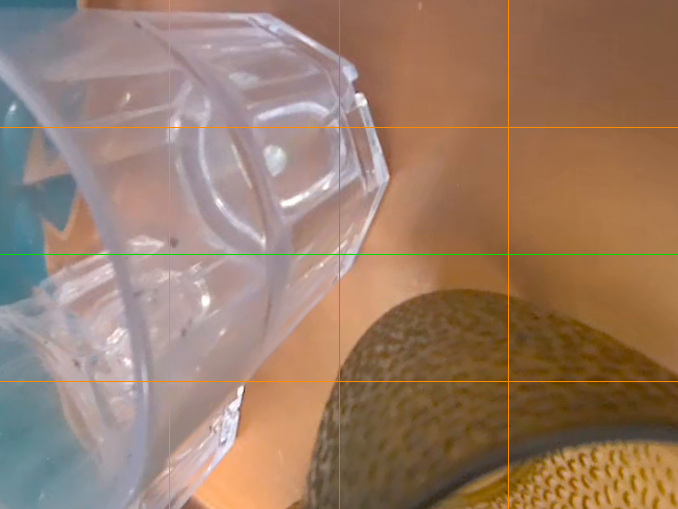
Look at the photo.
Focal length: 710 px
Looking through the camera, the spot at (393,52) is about sixteen centimetres away.
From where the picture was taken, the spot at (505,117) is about fifteen centimetres away.
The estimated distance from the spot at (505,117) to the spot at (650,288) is four centimetres.
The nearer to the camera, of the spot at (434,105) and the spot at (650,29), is the spot at (650,29).
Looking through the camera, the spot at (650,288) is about fifteen centimetres away.
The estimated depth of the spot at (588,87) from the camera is fourteen centimetres.
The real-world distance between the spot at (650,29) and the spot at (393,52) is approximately five centimetres.
